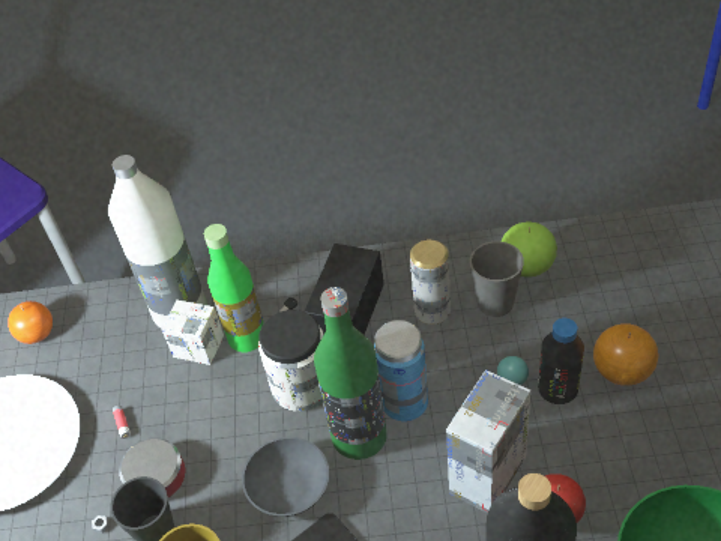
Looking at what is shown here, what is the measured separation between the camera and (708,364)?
1345mm

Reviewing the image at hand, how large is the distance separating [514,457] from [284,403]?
1.069 feet

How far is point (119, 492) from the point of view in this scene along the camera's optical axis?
120.3 centimetres

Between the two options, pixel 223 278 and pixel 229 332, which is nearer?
pixel 223 278

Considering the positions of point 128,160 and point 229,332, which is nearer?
point 128,160

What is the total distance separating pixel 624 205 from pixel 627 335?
3.885ft

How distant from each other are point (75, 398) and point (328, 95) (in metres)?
1.591

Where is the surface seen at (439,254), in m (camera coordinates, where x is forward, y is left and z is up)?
(1.340, -0.108, 0.021)

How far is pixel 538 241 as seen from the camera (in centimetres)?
142.0

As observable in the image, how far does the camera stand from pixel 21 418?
54.48 inches

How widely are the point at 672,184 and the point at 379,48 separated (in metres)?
0.962

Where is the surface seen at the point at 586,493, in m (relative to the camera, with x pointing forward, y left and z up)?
(1.237, -0.285, -0.282)

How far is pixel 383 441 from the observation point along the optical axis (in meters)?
1.300

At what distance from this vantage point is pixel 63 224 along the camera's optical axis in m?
2.562

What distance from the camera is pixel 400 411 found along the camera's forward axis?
1303 millimetres

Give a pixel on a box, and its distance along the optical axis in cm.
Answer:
(193, 332), 137.1 cm

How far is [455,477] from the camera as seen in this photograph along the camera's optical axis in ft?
3.959
